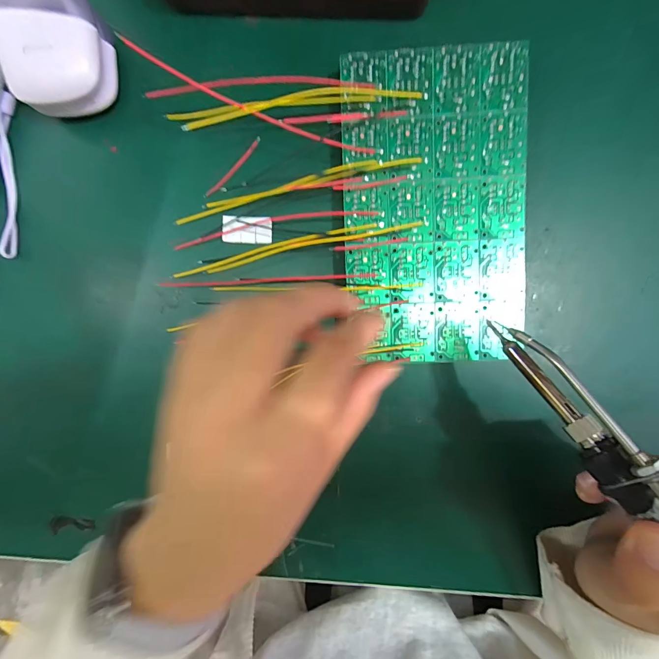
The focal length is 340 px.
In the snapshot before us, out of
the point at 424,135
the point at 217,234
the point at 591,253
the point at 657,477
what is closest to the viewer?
the point at 657,477

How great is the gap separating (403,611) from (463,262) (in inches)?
9.24

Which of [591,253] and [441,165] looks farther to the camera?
[591,253]

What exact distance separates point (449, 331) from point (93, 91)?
0.794ft

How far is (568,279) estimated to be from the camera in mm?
384

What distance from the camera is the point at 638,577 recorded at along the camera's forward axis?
13.0 cm

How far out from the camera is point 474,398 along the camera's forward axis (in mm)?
215

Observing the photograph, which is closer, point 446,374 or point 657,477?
point 657,477

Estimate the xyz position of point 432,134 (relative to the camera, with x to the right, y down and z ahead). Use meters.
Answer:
(0.058, -0.110, 0.194)

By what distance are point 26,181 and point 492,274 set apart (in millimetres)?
293

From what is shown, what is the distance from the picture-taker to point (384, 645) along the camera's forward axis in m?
0.220

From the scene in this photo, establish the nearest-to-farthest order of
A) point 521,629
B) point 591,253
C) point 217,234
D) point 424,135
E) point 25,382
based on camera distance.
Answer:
point 424,135 < point 217,234 < point 521,629 < point 25,382 < point 591,253

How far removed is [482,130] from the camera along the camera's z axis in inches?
7.57

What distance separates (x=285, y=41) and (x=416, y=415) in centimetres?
26.0

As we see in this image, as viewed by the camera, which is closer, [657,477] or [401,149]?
[657,477]

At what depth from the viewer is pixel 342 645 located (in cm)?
21.7

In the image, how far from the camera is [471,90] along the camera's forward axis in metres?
0.190

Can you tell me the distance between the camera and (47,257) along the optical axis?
245mm

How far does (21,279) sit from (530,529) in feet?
1.249

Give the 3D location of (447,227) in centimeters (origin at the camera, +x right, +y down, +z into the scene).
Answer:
(6.8, -5.9, 19.7)

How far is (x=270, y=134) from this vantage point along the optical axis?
209 mm

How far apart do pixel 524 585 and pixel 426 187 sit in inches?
10.14

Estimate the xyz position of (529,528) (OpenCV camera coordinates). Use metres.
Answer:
(0.130, 0.129, 0.223)
